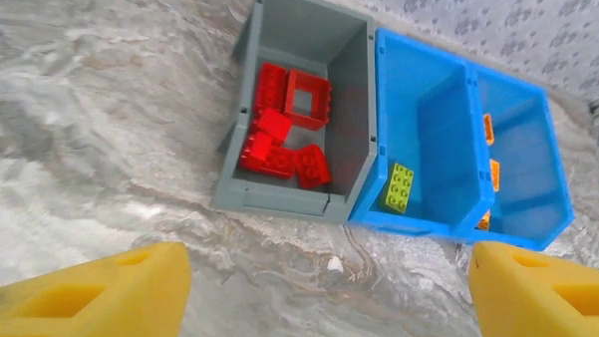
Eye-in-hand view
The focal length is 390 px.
**What distance is the grey bin near 287,200 from the robot's fingertips?
Options: 690 mm | 333 mm | 161 mm**
333 mm

